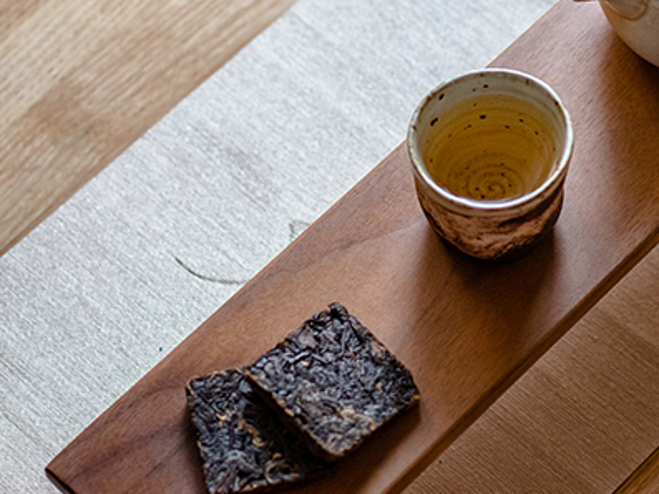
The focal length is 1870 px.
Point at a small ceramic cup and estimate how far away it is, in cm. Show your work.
Location: (490, 159)
Endpoints: (488, 257), (493, 68)
Size in the image = sqrt((493 - 488)^2 + (257 - 68)^2) = 189 px
Real size: about 7.0 cm
Depth = focal length * real size / size in the image = 1870 * 7.0 / 189 = 69.3 cm
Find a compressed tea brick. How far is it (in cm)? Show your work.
Location: (334, 382)
Endpoints: (261, 355), (405, 408)
Size in the image = sqrt((405 - 261)^2 + (408 - 355)^2) = 153 px
Real size: about 5.6 cm
Depth = focal length * real size / size in the image = 1870 * 5.6 / 153 = 68.4 cm
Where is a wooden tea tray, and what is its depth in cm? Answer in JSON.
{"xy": [600, 214], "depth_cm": 71.8}
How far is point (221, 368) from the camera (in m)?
0.689
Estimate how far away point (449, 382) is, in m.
0.688
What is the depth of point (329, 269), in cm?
70.6
